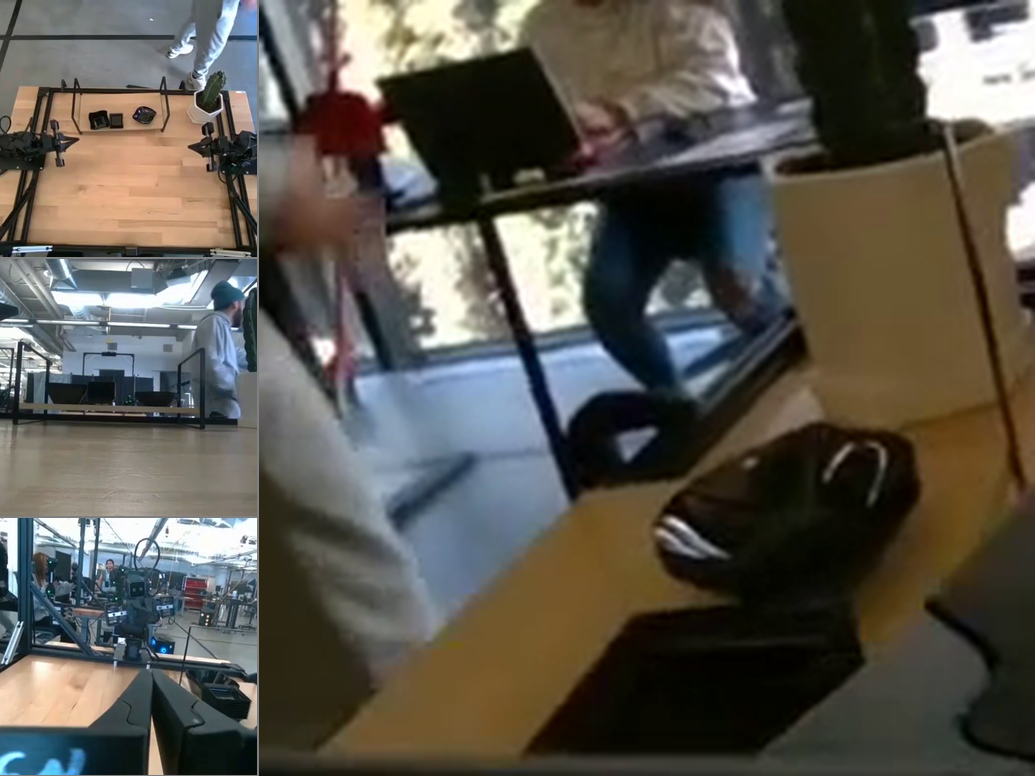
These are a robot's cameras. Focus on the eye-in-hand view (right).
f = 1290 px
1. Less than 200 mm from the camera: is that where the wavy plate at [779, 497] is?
no
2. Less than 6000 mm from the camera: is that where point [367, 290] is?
yes
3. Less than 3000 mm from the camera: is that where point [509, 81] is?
yes
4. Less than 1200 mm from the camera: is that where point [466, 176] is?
no
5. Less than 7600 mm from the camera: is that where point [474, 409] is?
yes
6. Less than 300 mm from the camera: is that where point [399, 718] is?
no
